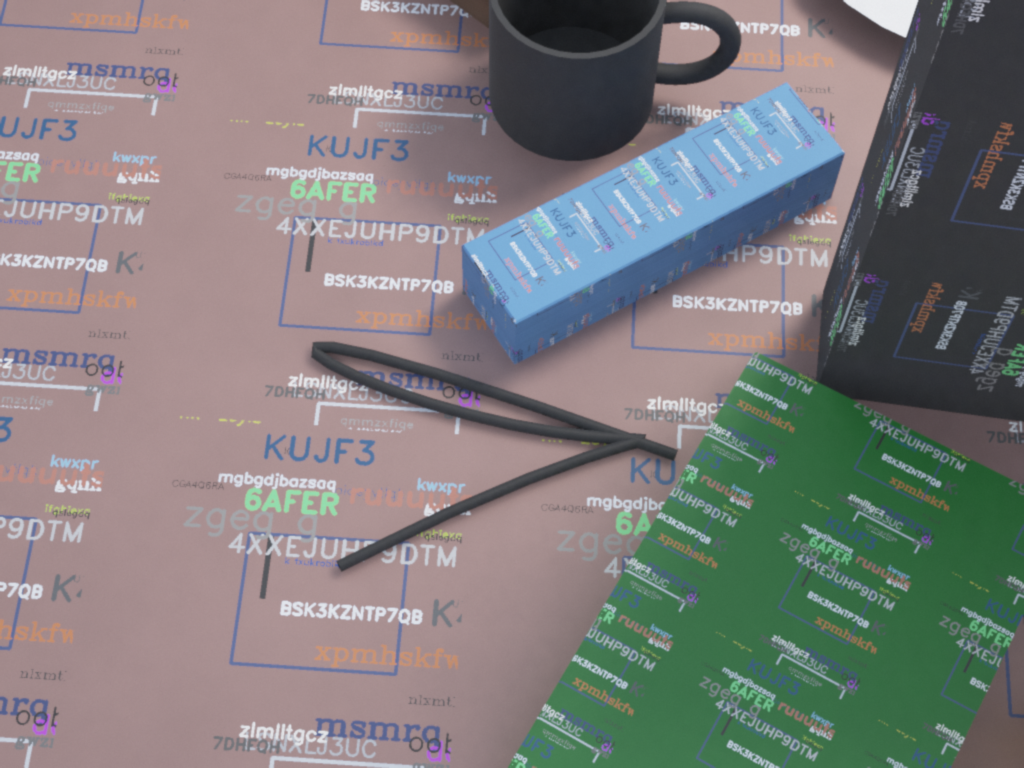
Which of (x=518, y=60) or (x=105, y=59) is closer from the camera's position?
(x=518, y=60)

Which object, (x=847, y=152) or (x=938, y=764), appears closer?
(x=938, y=764)

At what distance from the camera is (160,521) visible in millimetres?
751

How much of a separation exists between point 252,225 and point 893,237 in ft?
1.000

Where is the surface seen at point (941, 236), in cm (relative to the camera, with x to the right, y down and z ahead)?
(15.9, -5.5, 65.9)

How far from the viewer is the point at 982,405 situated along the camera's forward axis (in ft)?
2.520

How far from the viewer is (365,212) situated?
2.701ft

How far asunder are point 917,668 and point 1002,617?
0.042m

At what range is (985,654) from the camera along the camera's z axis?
2.281 ft

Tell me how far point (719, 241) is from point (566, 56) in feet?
0.356

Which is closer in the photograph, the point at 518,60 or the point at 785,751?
the point at 785,751

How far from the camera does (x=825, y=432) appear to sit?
0.739 metres

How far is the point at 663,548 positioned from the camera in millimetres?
714

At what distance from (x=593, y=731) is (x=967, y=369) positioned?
0.220 meters

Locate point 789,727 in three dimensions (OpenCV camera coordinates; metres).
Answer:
(0.106, 0.132, 0.681)

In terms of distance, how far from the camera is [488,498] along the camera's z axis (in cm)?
75.3

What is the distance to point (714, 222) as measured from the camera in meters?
0.780
